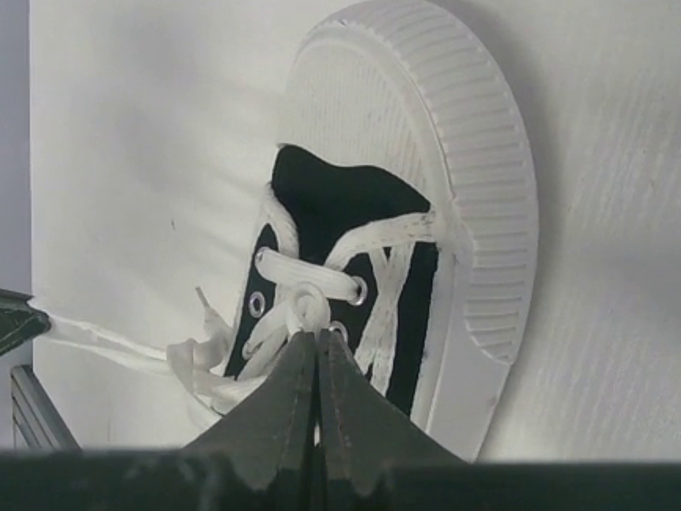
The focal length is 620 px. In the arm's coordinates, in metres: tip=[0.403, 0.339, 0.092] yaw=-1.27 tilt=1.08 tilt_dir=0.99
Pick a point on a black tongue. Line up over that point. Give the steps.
Black tongue: pixel (327, 198)
Spot straight below the gripper: (406, 327)
Error right in the image ≈ -0.032 m
Error up in the image ≈ 0.034 m
Image right, in the arm's axes = (cos(yaw), sin(yaw)) = (cos(-1.27), sin(-1.27)) = (0.296, -0.955)
Image up, in the arm's axes = (-sin(yaw), cos(yaw)) = (0.955, 0.296)
Move = error right * image right + error up * image up = -0.032 * (0.296, -0.955) + 0.034 * (0.955, 0.296) = (0.023, 0.041) m
Goal = tip + move = (0.403, 0.339) + (0.023, 0.041) = (0.426, 0.380) m
Distance to move = sqrt(0.023^2 + 0.041^2) = 0.047 m
Already lined up (within 0.02 m)? 0.047 >= 0.02, so no
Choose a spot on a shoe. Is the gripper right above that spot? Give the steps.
Shoe: pixel (397, 230)
Spot straight below the gripper: (406, 327)
Error right in the image ≈ -0.002 m
Error up in the image ≈ 0.026 m
Image right, in the arm's axes = (cos(yaw), sin(yaw)) = (cos(-1.27), sin(-1.27)) = (0.296, -0.955)
Image up, in the arm's axes = (-sin(yaw), cos(yaw)) = (0.955, 0.296)
Move = error right * image right + error up * image up = -0.002 * (0.296, -0.955) + 0.026 * (0.955, 0.296) = (0.024, 0.010) m
Goal = tip + move = (0.403, 0.339) + (0.024, 0.010) = (0.427, 0.349) m
Distance to move = sqrt(0.024^2 + 0.010^2) = 0.026 m
Lined up (within 0.02 m)? 0.026 >= 0.02, so no
